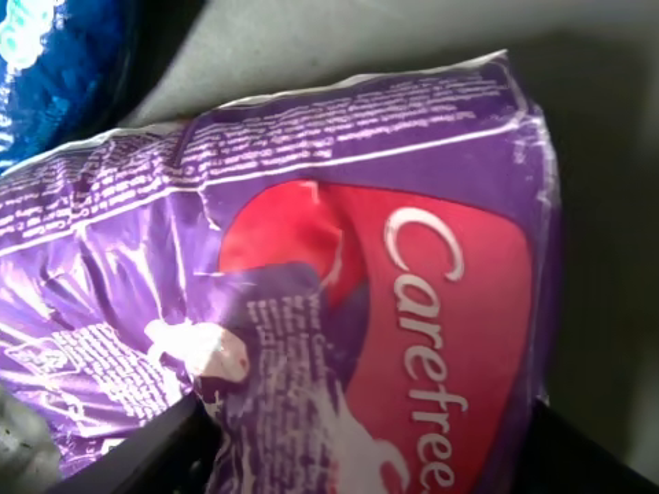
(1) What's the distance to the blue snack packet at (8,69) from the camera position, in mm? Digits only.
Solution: 107
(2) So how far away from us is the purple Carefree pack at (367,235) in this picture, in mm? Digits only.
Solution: 66
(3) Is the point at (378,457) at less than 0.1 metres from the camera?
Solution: yes
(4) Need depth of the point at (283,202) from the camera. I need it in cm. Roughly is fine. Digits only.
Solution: 7
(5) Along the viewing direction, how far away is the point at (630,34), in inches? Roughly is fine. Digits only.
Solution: 3
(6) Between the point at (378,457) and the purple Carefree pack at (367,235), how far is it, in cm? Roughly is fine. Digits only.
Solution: 3
